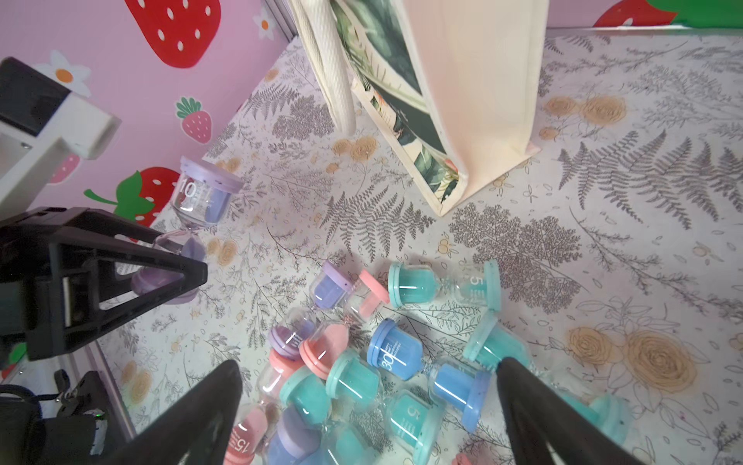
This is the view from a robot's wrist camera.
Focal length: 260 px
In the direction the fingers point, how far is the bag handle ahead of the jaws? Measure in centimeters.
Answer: 16.6
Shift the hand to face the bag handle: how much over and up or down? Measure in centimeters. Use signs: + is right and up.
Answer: [-2.8, 9.3]
